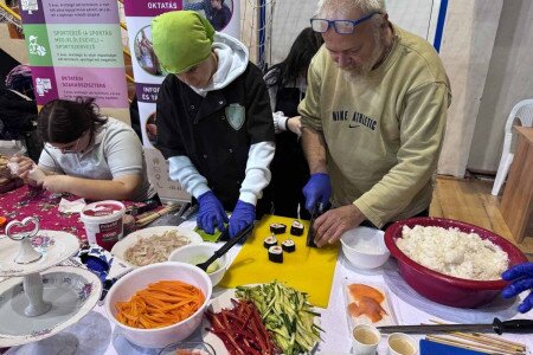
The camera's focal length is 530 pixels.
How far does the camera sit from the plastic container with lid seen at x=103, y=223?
about 1442 millimeters
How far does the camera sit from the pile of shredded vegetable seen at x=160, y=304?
about 1186 millimeters
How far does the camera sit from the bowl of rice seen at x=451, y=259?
about 1287 millimeters
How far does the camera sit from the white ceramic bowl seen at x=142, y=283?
about 1239 millimeters
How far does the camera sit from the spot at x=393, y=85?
about 1508 millimeters
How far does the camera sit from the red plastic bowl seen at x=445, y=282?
about 1228 millimeters
